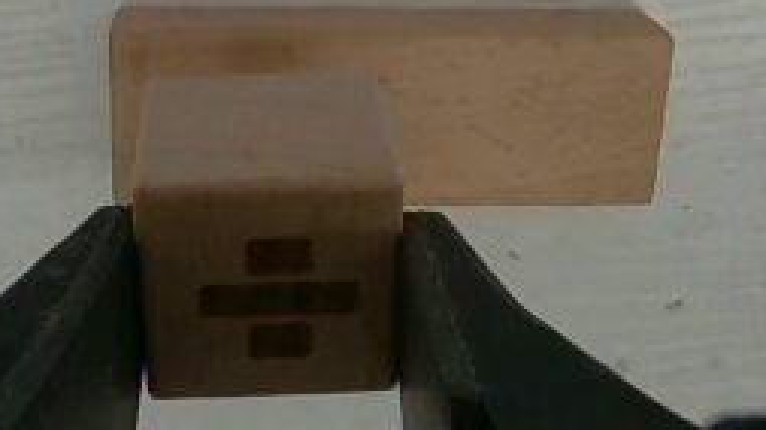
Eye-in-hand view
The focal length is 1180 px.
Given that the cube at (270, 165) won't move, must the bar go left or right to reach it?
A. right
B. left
B. left
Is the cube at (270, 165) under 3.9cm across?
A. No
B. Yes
B. Yes
